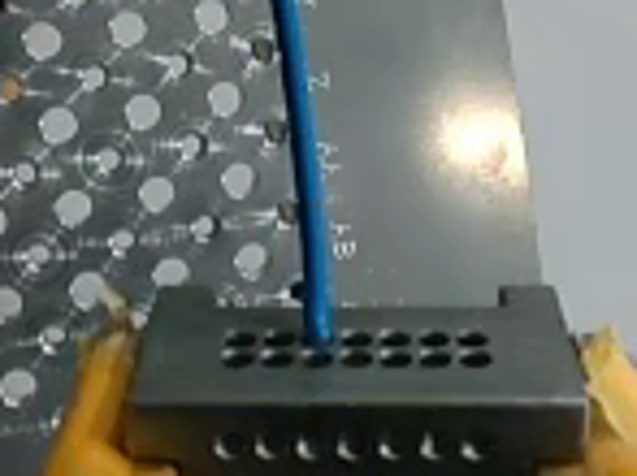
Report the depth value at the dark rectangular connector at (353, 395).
11.6 centimeters
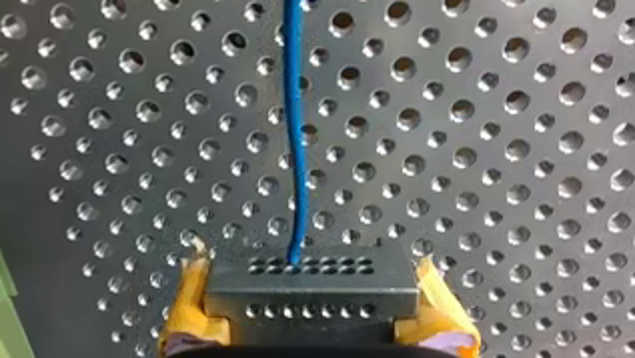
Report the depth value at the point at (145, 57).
22.7 centimeters
